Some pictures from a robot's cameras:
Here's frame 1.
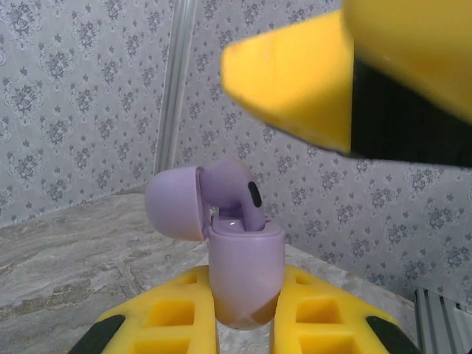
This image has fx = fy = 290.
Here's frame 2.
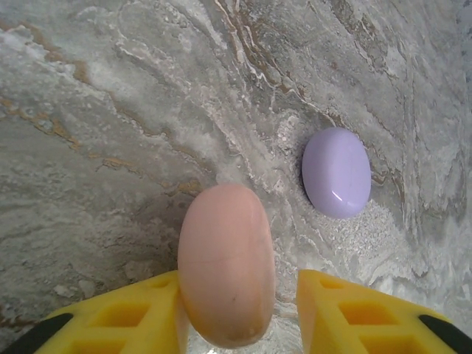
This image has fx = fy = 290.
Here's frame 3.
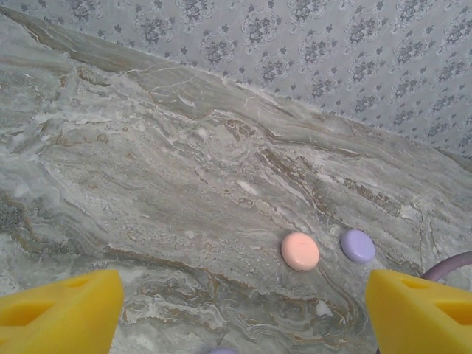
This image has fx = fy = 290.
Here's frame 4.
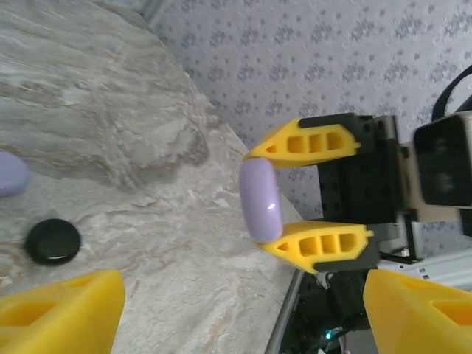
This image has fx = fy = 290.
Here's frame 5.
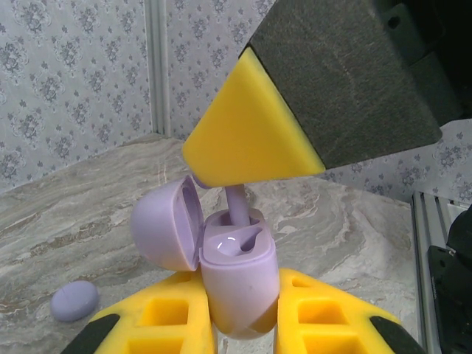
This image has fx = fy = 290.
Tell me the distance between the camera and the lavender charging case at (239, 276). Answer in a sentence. It's 6.7 centimetres away.
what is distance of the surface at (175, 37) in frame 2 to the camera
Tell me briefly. Depth: 11.1 centimetres.
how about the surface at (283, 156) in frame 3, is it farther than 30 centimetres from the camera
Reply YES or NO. YES
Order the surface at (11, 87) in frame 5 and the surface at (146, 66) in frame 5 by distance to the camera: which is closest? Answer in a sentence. The surface at (11, 87) in frame 5 is closer.
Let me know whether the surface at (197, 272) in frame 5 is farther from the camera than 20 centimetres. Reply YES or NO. NO
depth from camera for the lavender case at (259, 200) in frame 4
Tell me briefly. Maybe 14.7 centimetres.
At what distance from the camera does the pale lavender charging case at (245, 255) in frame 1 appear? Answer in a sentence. It's roughly 6.7 centimetres from the lens.
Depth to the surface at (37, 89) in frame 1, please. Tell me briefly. Roughly 52.5 centimetres.
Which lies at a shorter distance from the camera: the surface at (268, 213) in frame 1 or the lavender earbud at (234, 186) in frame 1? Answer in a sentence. The lavender earbud at (234, 186) in frame 1 is the nearer one.
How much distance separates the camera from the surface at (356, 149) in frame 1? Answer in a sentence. It's roughly 12.4 centimetres from the lens.
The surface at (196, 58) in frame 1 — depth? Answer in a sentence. It's 77.8 centimetres away.
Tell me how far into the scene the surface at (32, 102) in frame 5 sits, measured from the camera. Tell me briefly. 56.9 centimetres or so.
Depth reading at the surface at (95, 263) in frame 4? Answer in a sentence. The camera is 31.8 centimetres from the surface at (95, 263) in frame 4.
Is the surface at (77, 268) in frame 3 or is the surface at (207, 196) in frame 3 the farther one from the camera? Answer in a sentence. The surface at (207, 196) in frame 3 is further.
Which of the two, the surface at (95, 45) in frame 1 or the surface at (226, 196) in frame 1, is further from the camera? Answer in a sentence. It's the surface at (95, 45) in frame 1.
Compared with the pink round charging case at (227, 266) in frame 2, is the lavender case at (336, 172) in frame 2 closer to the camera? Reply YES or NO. NO
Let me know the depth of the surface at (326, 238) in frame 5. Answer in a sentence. It's about 49.4 centimetres away.
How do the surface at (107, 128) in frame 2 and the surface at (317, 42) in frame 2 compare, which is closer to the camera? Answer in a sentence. Pretty sure it's the surface at (107, 128) in frame 2.
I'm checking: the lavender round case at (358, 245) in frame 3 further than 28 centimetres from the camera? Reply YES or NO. YES
